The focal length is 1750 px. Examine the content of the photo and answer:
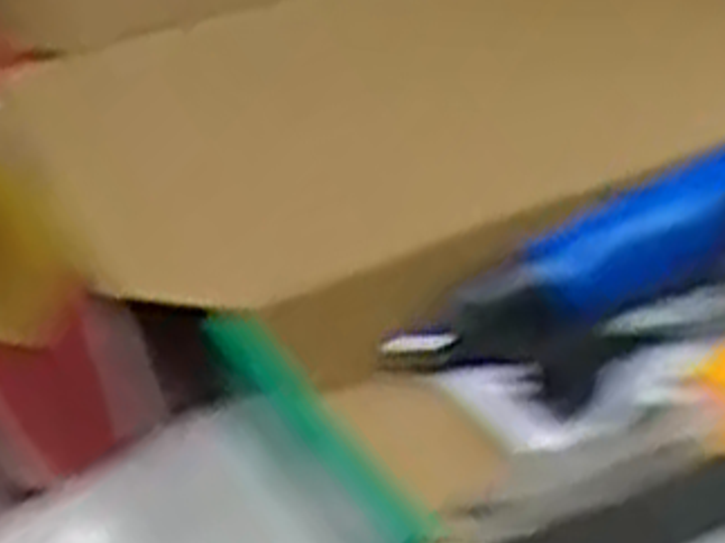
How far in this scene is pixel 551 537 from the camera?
568 millimetres

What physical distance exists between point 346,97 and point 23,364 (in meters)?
0.199

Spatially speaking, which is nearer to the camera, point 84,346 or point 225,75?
point 84,346

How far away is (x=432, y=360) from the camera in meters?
0.687

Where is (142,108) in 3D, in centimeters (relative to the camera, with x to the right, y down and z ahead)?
(-8.9, -6.6, 71.0)

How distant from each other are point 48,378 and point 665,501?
233 millimetres

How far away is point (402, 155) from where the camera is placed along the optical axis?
30.74 inches

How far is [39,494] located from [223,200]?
156mm

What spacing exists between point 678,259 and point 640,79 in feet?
0.527

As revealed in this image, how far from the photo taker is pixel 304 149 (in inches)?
30.41

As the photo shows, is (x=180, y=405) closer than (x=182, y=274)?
Yes

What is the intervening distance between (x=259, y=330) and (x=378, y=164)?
161 mm

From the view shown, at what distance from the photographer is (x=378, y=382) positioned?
2.262 feet

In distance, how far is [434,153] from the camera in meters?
0.785

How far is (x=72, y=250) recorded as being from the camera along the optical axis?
705 millimetres

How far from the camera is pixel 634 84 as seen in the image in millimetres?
816

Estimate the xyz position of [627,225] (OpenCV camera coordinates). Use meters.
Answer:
(0.102, -0.018, 0.670)

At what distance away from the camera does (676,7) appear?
0.807 metres

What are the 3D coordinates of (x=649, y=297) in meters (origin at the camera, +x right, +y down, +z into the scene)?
(0.113, 0.010, 0.684)

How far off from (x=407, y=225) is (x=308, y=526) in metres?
0.236
